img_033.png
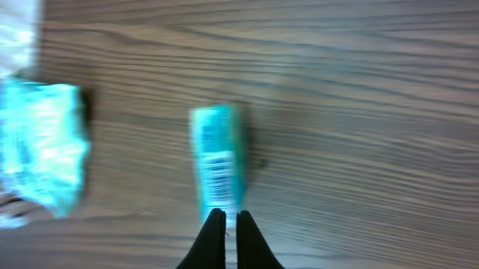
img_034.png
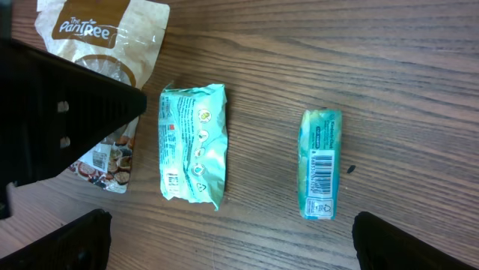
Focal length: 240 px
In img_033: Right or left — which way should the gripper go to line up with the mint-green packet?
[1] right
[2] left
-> [2] left
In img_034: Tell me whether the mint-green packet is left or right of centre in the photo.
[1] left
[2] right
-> [2] right
